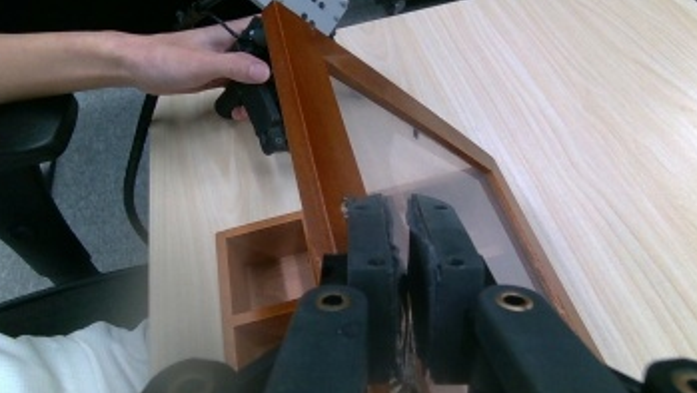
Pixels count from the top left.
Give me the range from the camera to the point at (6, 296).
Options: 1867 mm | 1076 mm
1076 mm
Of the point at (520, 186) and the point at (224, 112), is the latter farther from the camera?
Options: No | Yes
Yes
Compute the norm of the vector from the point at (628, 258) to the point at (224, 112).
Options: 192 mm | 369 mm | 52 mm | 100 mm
369 mm
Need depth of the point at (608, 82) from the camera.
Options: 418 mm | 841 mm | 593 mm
418 mm
